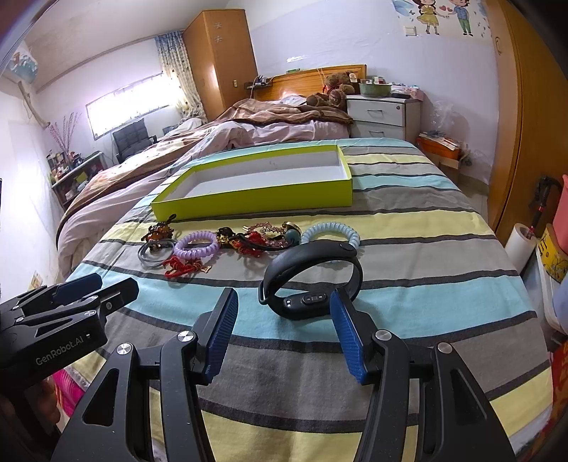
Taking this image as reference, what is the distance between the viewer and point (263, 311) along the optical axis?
0.503 ft

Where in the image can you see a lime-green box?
(256, 203)

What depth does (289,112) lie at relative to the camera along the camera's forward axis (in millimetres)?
1297

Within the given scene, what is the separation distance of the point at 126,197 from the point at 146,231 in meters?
0.510

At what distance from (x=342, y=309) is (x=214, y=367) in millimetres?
62

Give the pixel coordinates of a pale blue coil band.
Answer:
(332, 228)

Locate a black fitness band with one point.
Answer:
(312, 281)

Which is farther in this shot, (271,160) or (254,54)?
(254,54)

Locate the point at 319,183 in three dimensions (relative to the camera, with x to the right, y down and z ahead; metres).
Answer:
(0.040, -0.060, 0.229)

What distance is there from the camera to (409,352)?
65 mm

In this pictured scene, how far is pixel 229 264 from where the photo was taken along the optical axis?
201 millimetres

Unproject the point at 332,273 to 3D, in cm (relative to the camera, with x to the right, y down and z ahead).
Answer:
(4.1, 2.8, 17.2)

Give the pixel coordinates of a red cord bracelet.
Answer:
[183,267]

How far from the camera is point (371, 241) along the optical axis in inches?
7.61

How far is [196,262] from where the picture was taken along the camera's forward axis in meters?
0.205

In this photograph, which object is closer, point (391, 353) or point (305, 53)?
point (391, 353)

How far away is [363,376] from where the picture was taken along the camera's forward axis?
6.2 cm

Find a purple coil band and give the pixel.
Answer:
(196, 244)

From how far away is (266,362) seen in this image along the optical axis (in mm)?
120

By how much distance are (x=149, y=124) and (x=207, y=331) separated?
3163 mm

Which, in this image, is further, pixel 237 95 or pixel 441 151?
pixel 237 95

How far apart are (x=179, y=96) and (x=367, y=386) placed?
3.289 meters
